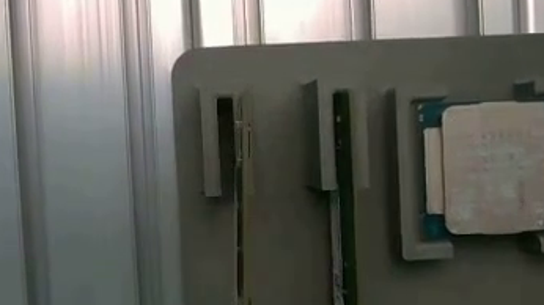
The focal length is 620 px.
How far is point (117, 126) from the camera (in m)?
0.220
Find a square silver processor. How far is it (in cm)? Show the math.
Location: (496, 158)
Edges: (495, 102), (498, 233)
Size in the image = sqrt((498 - 495)**2 + (233 - 102)**2) = 131 px
True size ~ 4.3 cm
Distance from the camera = focal length * true size / size in the image = 620 * 4.3 / 131 = 20.4 cm
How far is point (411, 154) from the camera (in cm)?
20.3
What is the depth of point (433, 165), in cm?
20.2
